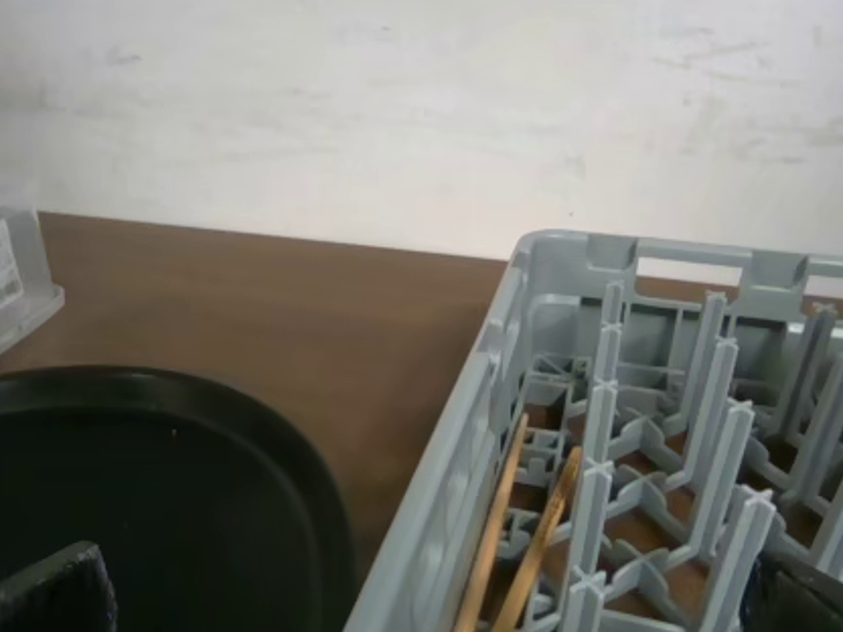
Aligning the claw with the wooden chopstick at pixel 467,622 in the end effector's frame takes 0.019 m right and 0.137 m down.
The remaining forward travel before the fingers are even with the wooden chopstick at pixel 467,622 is 0.116 m.
